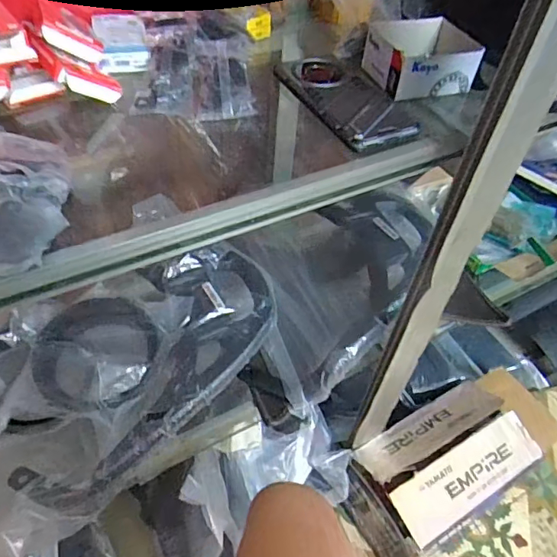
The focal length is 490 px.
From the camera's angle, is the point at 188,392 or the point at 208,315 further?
the point at 208,315

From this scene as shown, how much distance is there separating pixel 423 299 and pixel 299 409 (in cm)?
22.2

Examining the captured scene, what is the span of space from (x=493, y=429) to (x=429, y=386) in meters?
0.15

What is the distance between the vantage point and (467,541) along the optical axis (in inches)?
38.33

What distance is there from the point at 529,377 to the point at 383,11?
0.94m

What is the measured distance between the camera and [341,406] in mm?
1033

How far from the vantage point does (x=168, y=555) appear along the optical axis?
0.88 meters

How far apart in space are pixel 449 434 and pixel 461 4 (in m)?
0.70

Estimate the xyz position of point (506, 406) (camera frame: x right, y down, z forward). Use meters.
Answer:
(0.469, 0.263, 0.996)

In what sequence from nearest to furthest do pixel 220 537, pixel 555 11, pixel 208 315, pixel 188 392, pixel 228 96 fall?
pixel 555 11 < pixel 228 96 < pixel 188 392 < pixel 208 315 < pixel 220 537

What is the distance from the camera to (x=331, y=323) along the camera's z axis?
0.68 metres

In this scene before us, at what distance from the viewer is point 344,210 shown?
2.635 ft

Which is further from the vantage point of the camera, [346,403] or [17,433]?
[346,403]

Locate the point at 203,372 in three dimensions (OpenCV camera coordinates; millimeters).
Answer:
(-92, 116, 598)

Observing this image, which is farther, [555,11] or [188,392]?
[188,392]

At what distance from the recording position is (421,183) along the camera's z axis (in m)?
0.89

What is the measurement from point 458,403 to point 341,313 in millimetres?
417

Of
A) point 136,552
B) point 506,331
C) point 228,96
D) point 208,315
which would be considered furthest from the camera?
point 506,331

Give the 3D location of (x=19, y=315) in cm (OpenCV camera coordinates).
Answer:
(-34.3, 4.9, 64.3)

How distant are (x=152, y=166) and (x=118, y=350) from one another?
0.30 metres

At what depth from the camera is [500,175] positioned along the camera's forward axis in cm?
46.9

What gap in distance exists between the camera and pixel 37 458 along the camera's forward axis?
602 millimetres

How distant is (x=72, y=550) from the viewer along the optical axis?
822 millimetres
